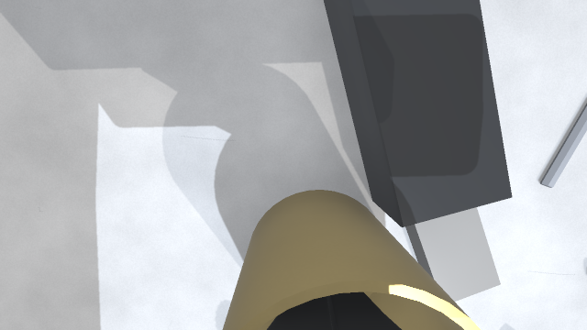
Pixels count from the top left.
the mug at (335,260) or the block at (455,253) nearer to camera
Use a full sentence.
Comparing how far the mug at (335,260) and the block at (455,253) are from the camera, the nearer is the mug.
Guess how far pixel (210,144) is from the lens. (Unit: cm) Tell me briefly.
The distance from the camera to pixel (210,144) is 16 centimetres.
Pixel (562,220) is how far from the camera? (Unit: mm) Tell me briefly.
Measured from the camera, pixel (562,220) is 166 millimetres away.
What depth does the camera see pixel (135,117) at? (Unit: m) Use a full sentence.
From the viewpoint of this photo, pixel (135,117) is 0.15 metres away.
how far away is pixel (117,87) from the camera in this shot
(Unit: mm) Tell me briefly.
Along the camera's viewing axis, pixel (117,87) is 150 millimetres out.
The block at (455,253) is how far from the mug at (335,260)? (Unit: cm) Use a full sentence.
The vector from the mug at (335,260) to the block at (455,253) has a length of 10 centimetres.
